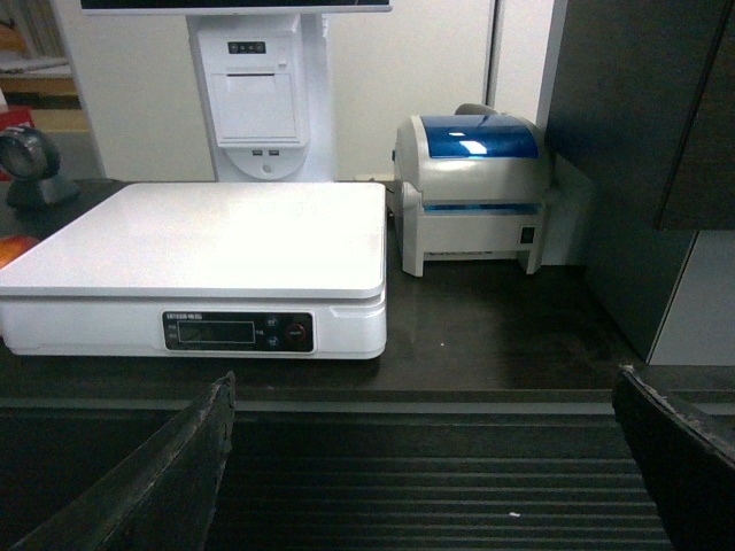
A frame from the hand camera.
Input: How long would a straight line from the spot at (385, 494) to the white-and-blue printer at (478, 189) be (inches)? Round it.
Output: The distance is about 14 in.
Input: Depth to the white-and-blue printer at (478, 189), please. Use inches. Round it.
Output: About 21 in.
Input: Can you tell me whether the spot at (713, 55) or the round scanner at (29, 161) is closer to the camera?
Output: Should be the spot at (713, 55).
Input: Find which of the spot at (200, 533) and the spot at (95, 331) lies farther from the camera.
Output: I'd go with the spot at (95, 331).
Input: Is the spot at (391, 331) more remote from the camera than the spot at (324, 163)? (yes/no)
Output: No.
